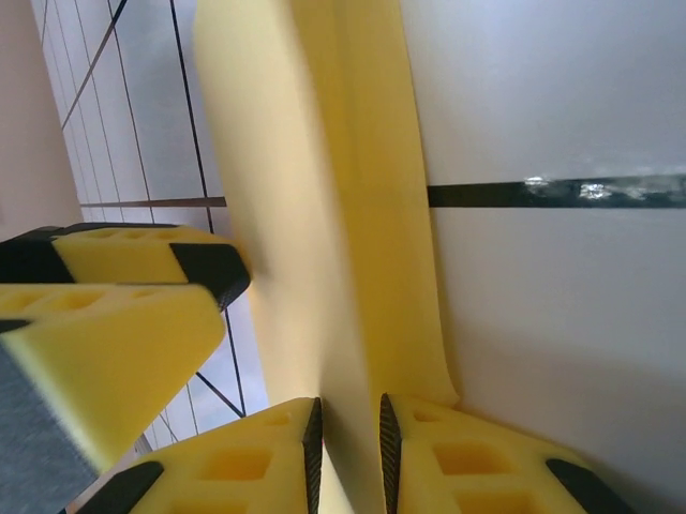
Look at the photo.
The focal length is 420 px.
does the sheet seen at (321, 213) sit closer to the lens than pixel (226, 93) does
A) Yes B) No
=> A
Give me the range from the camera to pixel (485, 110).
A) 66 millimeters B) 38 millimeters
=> A
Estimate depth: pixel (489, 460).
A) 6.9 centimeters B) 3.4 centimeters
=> A
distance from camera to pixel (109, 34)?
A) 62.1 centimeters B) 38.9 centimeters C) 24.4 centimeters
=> C
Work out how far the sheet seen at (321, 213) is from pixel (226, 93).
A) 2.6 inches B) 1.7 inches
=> A
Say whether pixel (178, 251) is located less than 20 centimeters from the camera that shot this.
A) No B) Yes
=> B
